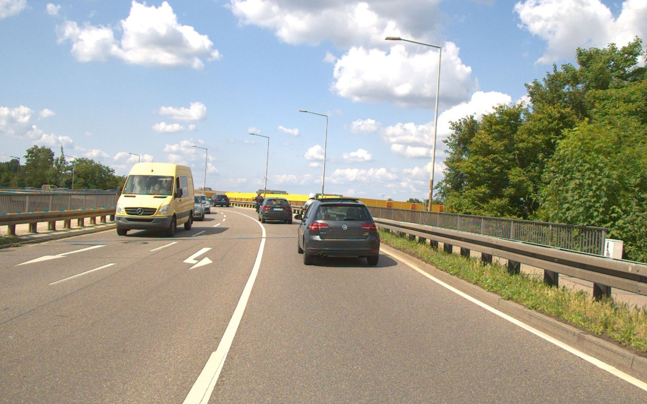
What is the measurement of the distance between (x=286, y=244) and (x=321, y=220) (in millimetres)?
6232

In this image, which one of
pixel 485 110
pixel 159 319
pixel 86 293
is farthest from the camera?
pixel 485 110

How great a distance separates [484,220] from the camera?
63.4ft

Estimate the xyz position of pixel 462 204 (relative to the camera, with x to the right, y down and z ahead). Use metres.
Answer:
(6.20, 0.08, 25.40)

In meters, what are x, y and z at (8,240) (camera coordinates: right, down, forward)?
(-8.60, 1.01, 15.61)

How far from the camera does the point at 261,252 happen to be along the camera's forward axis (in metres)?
15.4

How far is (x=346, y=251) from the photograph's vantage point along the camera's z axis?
12.0 meters

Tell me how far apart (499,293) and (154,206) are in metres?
14.4

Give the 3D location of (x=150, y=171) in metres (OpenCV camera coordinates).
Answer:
(-6.56, -1.12, 21.58)

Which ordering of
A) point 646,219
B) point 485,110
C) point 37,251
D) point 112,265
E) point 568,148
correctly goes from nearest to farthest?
point 646,219, point 112,265, point 568,148, point 37,251, point 485,110

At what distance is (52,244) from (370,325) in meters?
12.8

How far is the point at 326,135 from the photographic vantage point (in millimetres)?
51436

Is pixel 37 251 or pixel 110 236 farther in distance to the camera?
pixel 110 236

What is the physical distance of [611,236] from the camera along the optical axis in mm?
13622

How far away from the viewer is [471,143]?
26.9m

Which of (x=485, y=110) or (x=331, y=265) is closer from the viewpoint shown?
(x=331, y=265)

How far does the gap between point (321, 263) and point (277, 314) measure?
5.85 m

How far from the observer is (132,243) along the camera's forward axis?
17381 millimetres

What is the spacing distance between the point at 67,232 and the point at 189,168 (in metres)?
6.27

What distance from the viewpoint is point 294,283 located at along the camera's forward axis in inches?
403

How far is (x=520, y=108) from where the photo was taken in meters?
23.6

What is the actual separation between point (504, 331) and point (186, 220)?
18.2 m

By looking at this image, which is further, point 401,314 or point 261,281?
point 261,281
